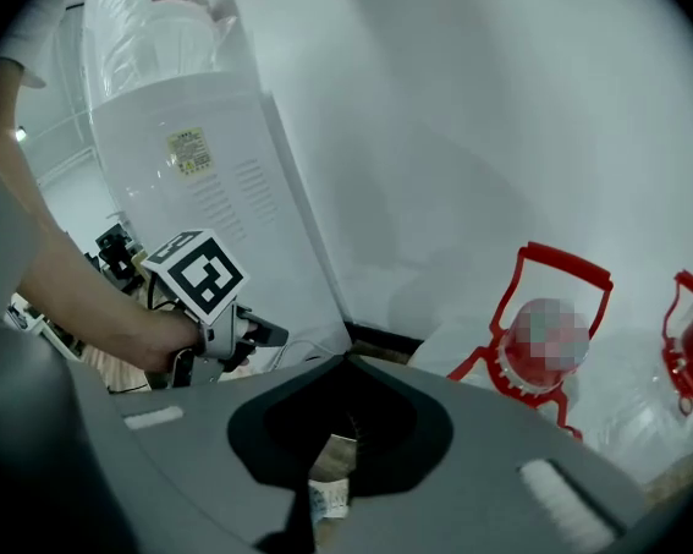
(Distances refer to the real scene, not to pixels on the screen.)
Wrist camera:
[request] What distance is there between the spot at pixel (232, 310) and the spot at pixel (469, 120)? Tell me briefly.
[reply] Around 35.1 centimeters.
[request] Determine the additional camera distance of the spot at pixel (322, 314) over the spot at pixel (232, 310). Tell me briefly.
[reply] 34.1 centimeters behind.
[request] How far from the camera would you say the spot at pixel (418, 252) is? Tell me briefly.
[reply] About 33.4 centimeters from the camera.
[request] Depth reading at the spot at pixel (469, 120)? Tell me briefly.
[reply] Maybe 16.3 centimeters.
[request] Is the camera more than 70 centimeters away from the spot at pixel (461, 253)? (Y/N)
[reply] N
